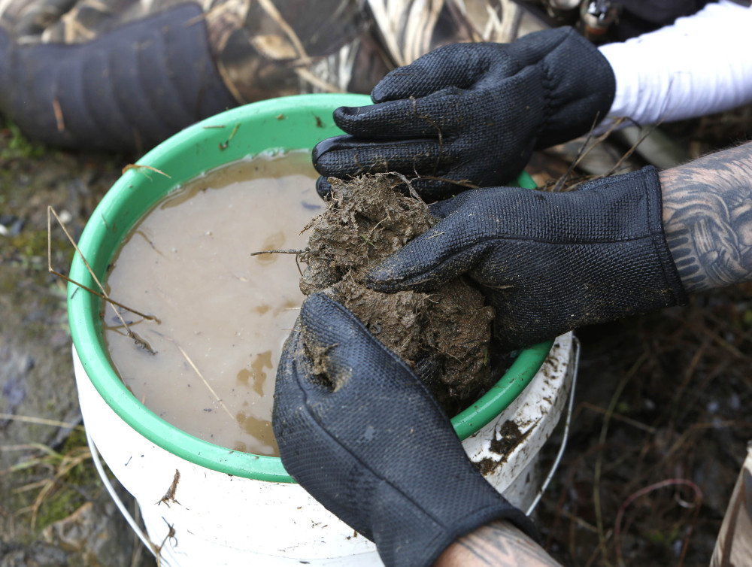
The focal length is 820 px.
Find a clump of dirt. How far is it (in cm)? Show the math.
Position in the image: (399, 316)
Edge pixels: (332, 178), (476, 395)
Span in pixels = sqrt((476 - 332)^2 + (395 - 178)^2) = 260 px
True span: about 15.3 cm
Distance = focal length * true span / span in pixels = 820 * 15.3 / 260 = 48.3 cm
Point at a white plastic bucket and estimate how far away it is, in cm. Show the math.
Position in the image: (256, 486)
Edge pixels: (86, 226), (526, 508)
Span in pixels = sqrt((526 - 86)^2 + (508 - 226)^2) = 523 px
True span: about 30.4 cm
Distance = focal length * true span / span in pixels = 820 * 30.4 / 523 = 47.7 cm
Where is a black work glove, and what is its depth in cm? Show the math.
Position in the image: (547, 255)
Edge pixels: (369, 273), (667, 250)
Span in pixels = sqrt((667 - 369)^2 + (273 - 250)^2) = 299 px
True span: about 17.3 cm
Distance = focal length * true span / span in pixels = 820 * 17.3 / 299 = 47.4 cm
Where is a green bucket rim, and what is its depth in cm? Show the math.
Position in the image: (180, 169)
Edge pixels: (124, 173), (466, 436)
Span in pixels = sqrt((466 - 124)^2 + (436 - 173)^2) = 431 px
True span: about 28.8 cm
Distance = focal length * true span / span in pixels = 820 * 28.8 / 431 = 54.8 cm
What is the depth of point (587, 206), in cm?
48.0
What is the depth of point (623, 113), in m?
0.610
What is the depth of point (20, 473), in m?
0.698
